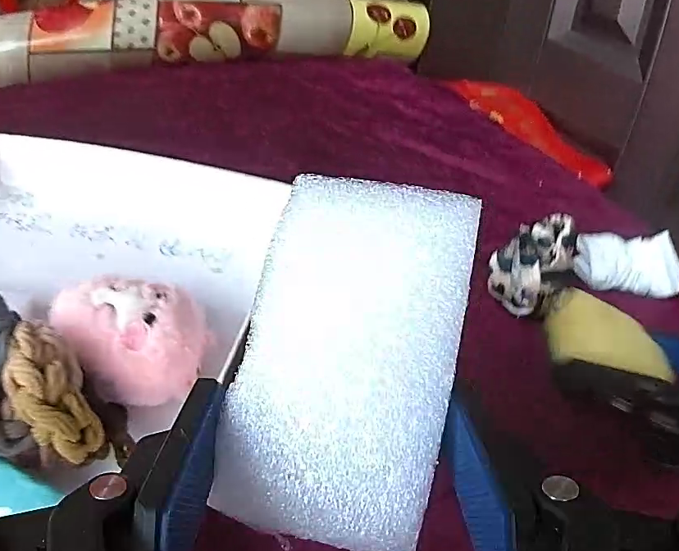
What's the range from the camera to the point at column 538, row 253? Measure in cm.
approximately 28 cm
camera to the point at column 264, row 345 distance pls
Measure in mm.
approximately 114 mm
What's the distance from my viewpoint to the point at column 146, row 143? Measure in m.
approximately 0.40 m
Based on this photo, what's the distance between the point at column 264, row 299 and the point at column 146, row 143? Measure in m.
approximately 0.34 m
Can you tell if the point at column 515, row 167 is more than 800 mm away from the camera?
no
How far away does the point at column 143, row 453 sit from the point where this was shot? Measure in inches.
approximately 3 in
